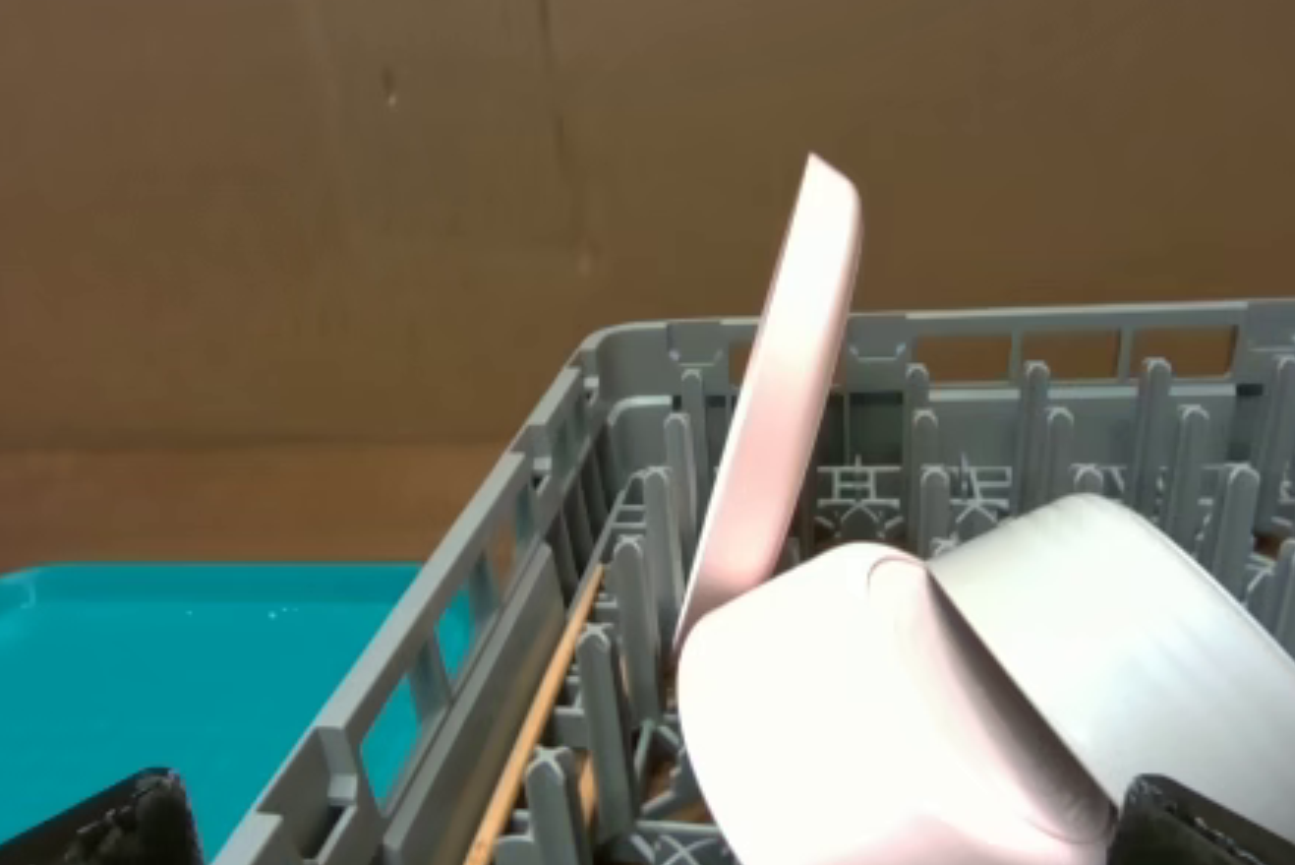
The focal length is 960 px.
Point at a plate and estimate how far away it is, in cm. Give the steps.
Pixel: (783, 391)
Opposite edges: (739, 399), (819, 422)
Span in the image = √((819 − 739)² + (422 − 399)²) = 83 px
True span ≈ 2.3 cm
Depth = focal length × true span ÷ span in the image = 960 × 2.3 ÷ 83 = 26.6 cm
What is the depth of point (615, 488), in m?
0.496
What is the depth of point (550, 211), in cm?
58.2
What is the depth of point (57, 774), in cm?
38.7
